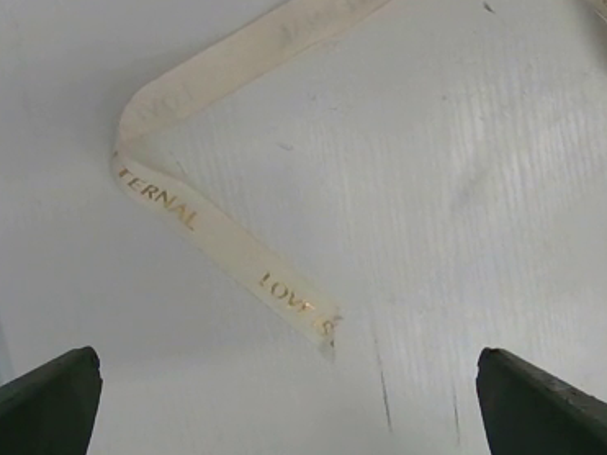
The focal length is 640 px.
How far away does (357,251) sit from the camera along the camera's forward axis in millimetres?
370

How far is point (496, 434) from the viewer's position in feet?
0.449

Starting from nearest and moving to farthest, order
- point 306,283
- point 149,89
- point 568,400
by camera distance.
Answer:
point 568,400
point 149,89
point 306,283

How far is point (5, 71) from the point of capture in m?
0.345

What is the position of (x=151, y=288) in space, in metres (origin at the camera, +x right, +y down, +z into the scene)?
(-0.082, 0.034, 0.361)

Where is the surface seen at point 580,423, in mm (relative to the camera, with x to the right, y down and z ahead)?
(42, 30, 99)

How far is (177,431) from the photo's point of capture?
37.2 centimetres

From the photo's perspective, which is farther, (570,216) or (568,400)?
(570,216)

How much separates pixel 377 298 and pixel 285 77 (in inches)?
5.11

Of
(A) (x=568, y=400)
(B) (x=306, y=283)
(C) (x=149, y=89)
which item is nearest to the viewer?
(A) (x=568, y=400)

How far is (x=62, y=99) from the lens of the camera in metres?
0.348

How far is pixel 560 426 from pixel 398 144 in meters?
0.272

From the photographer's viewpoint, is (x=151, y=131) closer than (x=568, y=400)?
No

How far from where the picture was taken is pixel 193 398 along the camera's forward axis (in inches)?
14.58

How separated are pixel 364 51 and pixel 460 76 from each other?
0.054 metres

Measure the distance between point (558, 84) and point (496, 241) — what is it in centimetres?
9.0

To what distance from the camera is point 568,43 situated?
14.45 inches

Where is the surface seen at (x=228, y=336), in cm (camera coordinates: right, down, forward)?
(-4.1, 6.1, 36.8)

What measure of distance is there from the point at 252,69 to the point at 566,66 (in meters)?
0.169

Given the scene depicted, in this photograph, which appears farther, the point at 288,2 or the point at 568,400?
the point at 288,2

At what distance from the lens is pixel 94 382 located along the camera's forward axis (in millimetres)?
148

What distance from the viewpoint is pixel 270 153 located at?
0.360m

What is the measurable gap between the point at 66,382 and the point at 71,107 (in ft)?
0.816
